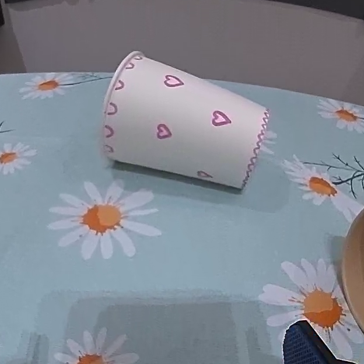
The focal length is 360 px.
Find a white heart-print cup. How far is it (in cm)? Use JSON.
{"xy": [182, 128], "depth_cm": 19.2}
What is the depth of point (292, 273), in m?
0.18
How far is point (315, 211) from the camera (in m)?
0.21
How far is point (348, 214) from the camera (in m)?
0.20
